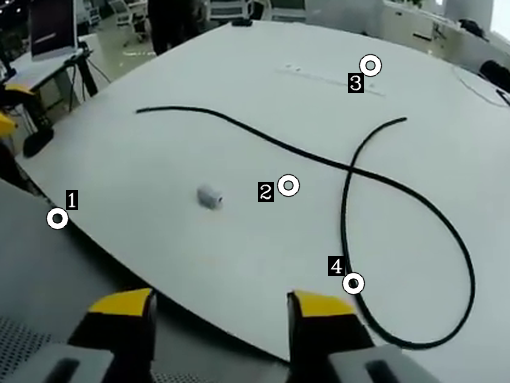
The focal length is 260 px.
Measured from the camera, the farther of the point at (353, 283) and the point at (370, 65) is the point at (370, 65).
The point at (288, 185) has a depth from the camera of 347 millimeters.
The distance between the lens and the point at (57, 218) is 315 millimeters.
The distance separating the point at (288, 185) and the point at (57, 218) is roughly 360 millimeters.
